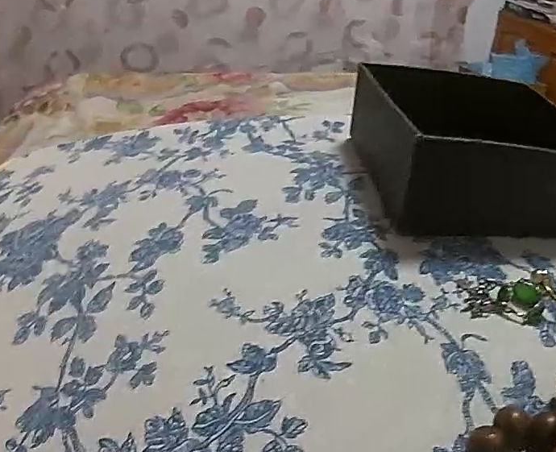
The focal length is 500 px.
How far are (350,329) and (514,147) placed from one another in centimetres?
12.0

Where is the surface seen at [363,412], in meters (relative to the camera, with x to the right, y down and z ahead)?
(0.029, 0.064, 0.160)

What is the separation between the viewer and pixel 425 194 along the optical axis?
234 millimetres

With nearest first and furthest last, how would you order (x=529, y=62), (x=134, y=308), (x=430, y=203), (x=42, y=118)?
(x=134, y=308) < (x=430, y=203) < (x=42, y=118) < (x=529, y=62)

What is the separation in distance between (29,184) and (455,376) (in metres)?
0.289

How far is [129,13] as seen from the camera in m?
1.883

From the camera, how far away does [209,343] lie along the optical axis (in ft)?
0.616

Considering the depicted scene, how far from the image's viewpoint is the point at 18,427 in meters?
0.155

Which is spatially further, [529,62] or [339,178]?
[529,62]

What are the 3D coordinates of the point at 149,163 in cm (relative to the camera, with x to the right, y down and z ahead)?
(-8.4, -4.4, 32.0)

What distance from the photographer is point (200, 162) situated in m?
0.317

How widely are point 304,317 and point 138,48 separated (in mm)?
2043

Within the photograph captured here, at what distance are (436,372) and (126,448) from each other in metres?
0.117

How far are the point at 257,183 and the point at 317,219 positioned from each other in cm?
5.0

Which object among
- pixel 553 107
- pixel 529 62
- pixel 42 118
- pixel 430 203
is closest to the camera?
pixel 430 203

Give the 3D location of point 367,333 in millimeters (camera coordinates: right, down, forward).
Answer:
(35, 43, 191)

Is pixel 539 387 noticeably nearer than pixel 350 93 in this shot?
Yes

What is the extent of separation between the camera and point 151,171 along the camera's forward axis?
0.311 m

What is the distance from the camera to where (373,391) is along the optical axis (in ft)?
0.549

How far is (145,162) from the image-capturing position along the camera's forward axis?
1.055ft

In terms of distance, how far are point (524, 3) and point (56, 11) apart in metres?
1.989

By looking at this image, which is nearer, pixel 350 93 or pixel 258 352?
pixel 258 352

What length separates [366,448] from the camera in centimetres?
14.8
